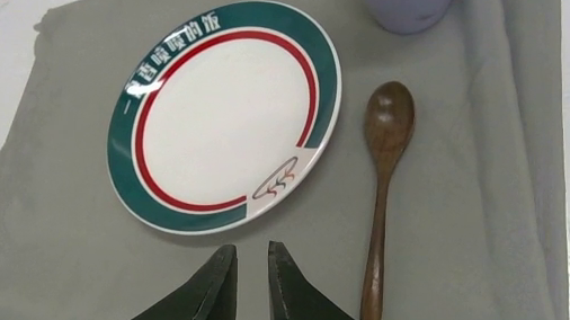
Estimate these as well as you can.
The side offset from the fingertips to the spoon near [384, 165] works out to 7.9 centimeters to the right.
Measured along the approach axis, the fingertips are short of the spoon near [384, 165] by 11.3 centimeters.
